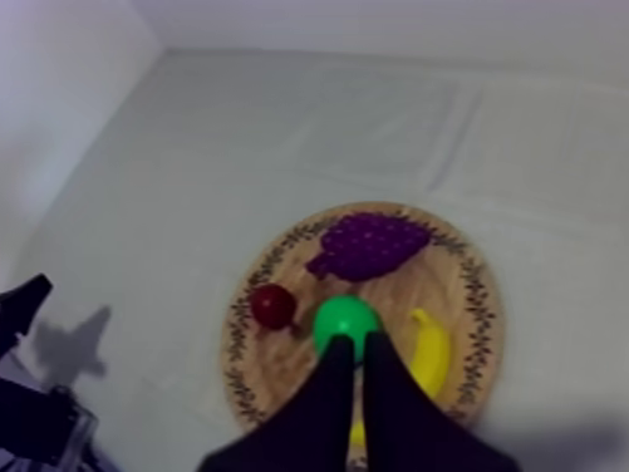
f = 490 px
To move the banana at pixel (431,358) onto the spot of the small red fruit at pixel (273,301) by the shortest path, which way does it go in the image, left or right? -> left
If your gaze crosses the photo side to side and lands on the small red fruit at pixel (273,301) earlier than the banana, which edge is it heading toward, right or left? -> right
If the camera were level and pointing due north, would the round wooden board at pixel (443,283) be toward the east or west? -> east
